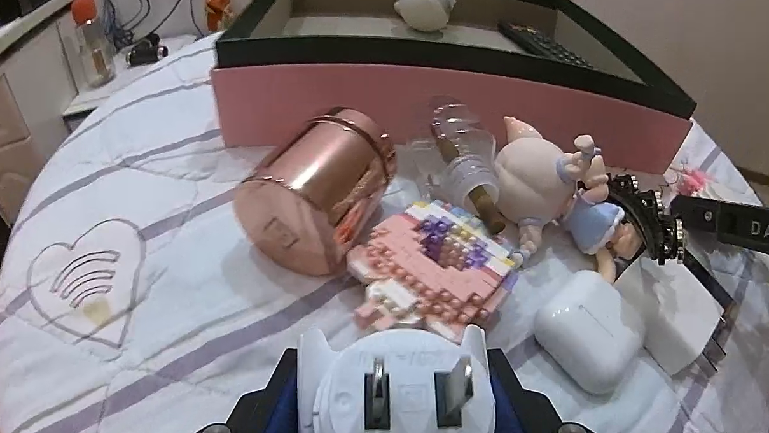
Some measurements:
At full length, the rose-gold tin measures close to 66 mm.
Looking at the white plug adapter and the quilted table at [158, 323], the camera sits closer to the white plug adapter.
A straight line from the quilted table to the rose-gold tin at [314, 202] would be 74 mm long.
In this image, the depth of the rose-gold tin is roughly 120 mm.
The breadth of the rose-gold tin is about 42 mm.
